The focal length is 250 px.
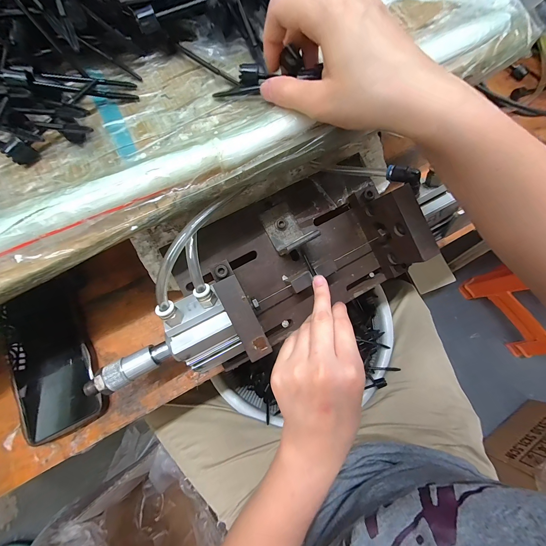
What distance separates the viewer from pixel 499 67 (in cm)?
25.2

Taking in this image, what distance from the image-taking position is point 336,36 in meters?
0.15

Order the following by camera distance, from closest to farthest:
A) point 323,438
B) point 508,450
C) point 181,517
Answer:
point 323,438, point 181,517, point 508,450

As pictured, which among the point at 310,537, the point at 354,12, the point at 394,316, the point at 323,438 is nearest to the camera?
the point at 354,12

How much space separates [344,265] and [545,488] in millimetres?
925

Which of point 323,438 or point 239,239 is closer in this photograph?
point 323,438

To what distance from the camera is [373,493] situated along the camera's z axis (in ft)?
0.90

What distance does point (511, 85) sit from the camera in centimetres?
41.6

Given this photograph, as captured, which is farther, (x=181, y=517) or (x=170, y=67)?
(x=181, y=517)

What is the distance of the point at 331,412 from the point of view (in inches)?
7.01

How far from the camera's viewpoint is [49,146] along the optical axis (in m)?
0.20

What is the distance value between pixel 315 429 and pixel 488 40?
36.9 centimetres

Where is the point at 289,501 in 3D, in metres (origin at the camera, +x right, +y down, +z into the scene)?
(0.012, 0.176, 0.195)

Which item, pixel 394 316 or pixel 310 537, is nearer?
pixel 310 537

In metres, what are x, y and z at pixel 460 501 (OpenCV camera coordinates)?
(0.145, 0.177, 0.195)

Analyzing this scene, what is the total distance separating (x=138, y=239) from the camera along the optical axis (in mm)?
267

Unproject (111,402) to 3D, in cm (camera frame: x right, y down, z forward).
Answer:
(-17.5, 14.0, 27.3)

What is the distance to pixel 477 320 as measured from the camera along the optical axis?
39.71 inches

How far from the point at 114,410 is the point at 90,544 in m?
0.43

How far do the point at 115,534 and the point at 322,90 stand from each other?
94.7cm

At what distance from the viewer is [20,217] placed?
0.16 metres

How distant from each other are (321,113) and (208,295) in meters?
0.16

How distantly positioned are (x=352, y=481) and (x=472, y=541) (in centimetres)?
16.1
